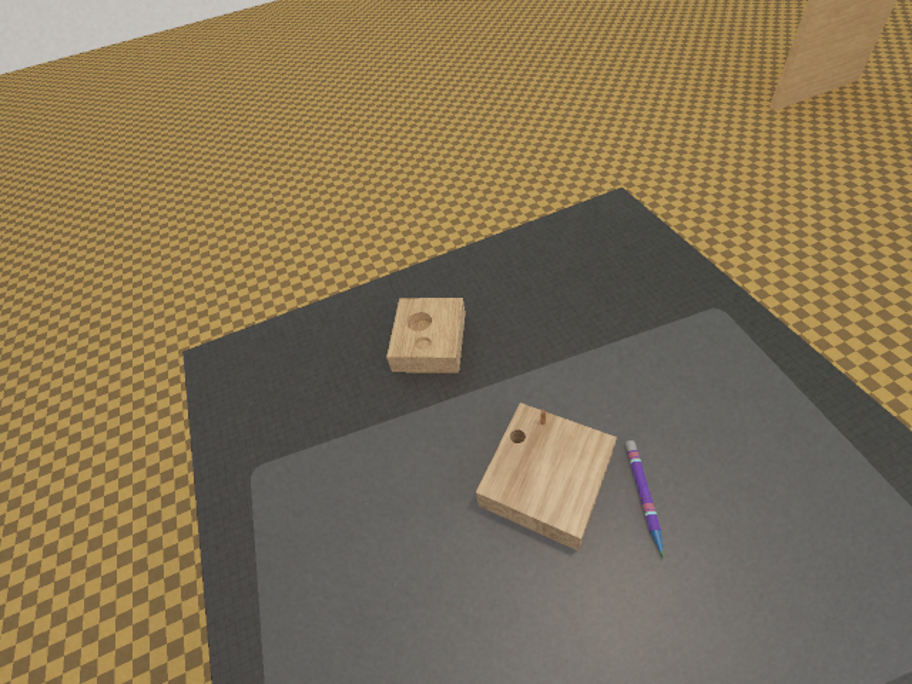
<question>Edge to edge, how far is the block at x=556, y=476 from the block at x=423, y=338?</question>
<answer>about 0.108 metres</answer>
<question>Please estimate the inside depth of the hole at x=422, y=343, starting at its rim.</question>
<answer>about 0.008 metres</answer>
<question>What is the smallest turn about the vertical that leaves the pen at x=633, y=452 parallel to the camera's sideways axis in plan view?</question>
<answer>about 87°</answer>
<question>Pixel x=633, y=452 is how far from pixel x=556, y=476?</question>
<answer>about 0.101 metres</answer>
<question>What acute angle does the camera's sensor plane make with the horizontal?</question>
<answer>about 40°</answer>
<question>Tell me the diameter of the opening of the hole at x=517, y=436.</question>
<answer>about 0.017 metres</answer>
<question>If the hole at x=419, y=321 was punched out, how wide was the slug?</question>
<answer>about 0.035 metres</answer>
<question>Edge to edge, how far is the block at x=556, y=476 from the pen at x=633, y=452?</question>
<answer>about 0.015 metres</answer>
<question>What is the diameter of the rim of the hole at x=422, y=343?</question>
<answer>about 0.022 metres</answer>
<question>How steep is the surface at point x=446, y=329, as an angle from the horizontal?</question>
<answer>about 0°</answer>
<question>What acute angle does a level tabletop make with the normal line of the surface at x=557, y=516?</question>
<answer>about 90°</answer>
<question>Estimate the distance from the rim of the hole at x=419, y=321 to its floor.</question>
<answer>about 0.017 metres</answer>
